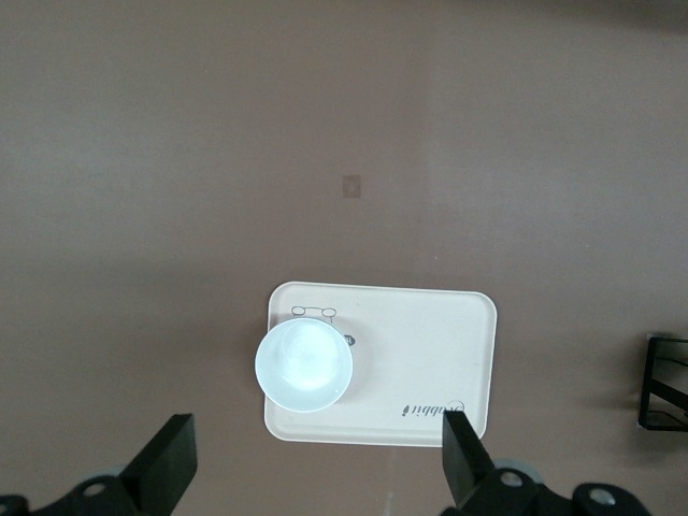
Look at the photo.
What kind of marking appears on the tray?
Dark line drawings and lettering
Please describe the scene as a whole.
A white tray with rounded corners lies on a plain brownish-grey surface, and a pale round bowl sits on its left side. Two black gripper parts extend into view from the bottom of the image. A black, frame-like object is partly visible at the right edge.
Quick one: depth of point (148, 167), in cm? Digits only.
54.0
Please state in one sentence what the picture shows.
The picture shows a pale, round bowl resting on a white rectangular tray, with dark gripper parts visible at the lower edge.
Could you estimate how far the tray located at (431, 355) is from the camera, in cm? Digits only.
57.0
Along the viewing direction, how far away is the bowl located at (303, 367), in cm? Digits only.
55.2
Depth of point (241, 46) from the viewer, in cm? Digits only.
52.9
